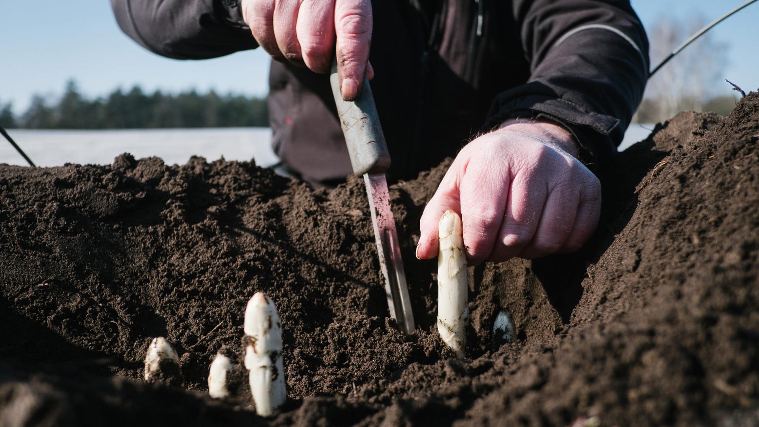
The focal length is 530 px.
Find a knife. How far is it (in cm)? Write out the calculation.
Pixel: (377, 189)
Opposite edges: (336, 61), (409, 333)
Apparent size = √((409 − 336)² + (333 − 61)²) = 282 px
Actual size ≈ 17.5 cm
Distance = focal length × actual size / apparent size = 530 × 17.5 / 282 = 32.9 cm
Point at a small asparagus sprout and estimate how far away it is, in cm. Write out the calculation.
Pixel: (452, 283)
Opposite edges: (449, 210), (458, 355)
Apparent size = √((458 − 449)² + (355 − 210)²) = 145 px
Actual size ≈ 8.0 cm
Distance = focal length × actual size / apparent size = 530 × 8.0 / 145 = 29.2 cm
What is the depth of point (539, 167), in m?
0.296
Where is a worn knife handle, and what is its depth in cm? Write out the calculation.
Pixel: (361, 129)
Opposite edges: (335, 59), (376, 172)
Apparent size = √((376 − 335)² + (172 − 59)²) = 120 px
Actual size ≈ 7.4 cm
Distance = focal length × actual size / apparent size = 530 × 7.4 / 120 = 32.7 cm
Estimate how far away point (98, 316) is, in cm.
30.3
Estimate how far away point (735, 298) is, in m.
0.183
